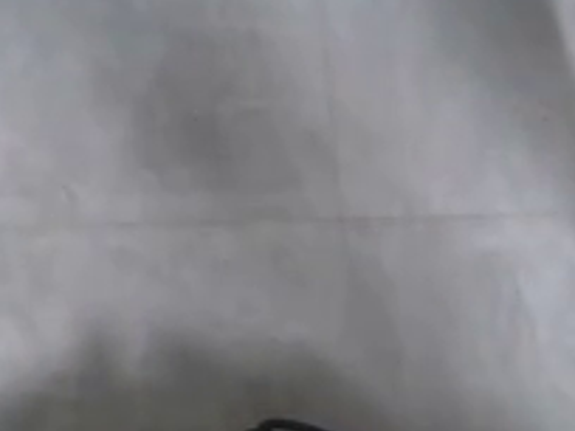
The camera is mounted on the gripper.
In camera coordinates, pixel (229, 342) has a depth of 31.1 in.
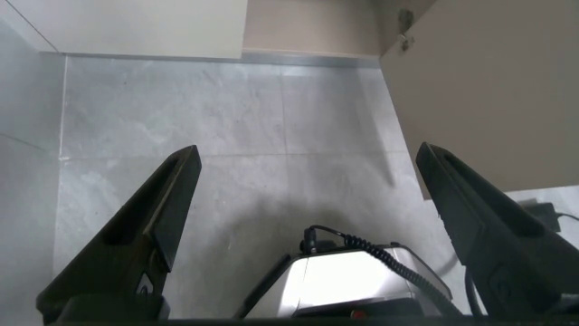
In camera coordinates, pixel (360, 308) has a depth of 21.1 in.
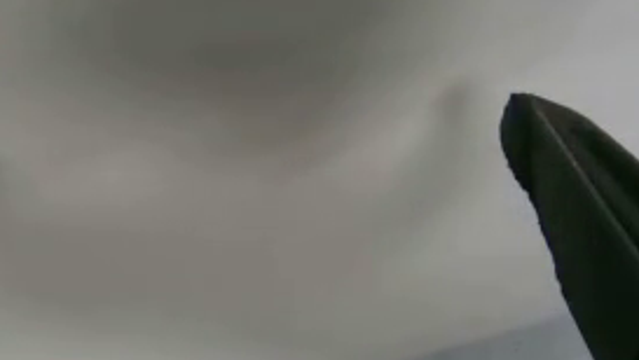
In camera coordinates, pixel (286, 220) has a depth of 9.3 in.
